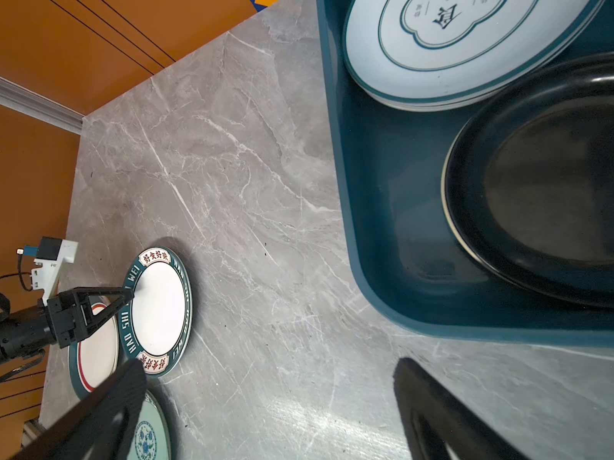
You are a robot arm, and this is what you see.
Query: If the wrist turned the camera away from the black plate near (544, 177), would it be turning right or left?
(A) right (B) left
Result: (B) left
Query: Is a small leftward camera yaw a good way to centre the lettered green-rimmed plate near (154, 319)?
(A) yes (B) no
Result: (A) yes
